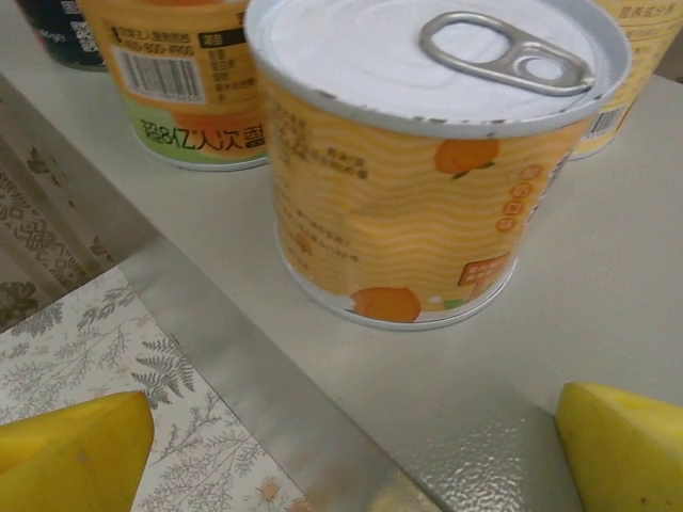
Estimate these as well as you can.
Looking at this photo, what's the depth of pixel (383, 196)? 7.6cm.
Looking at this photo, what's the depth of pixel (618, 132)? 16.4cm.
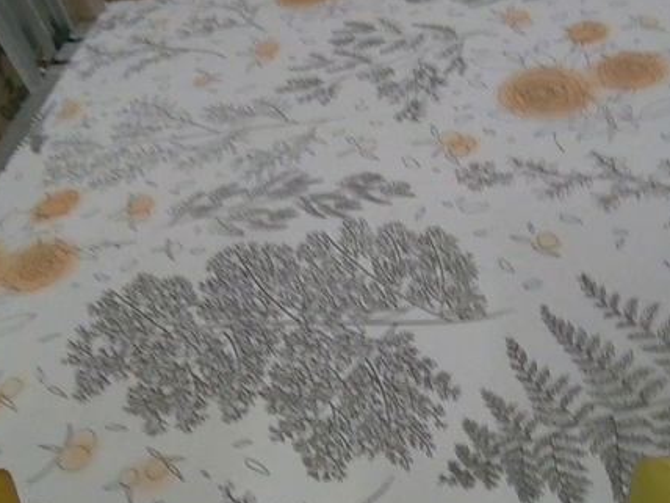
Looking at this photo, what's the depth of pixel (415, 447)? 18.3cm.
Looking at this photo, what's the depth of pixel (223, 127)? 31.0cm.
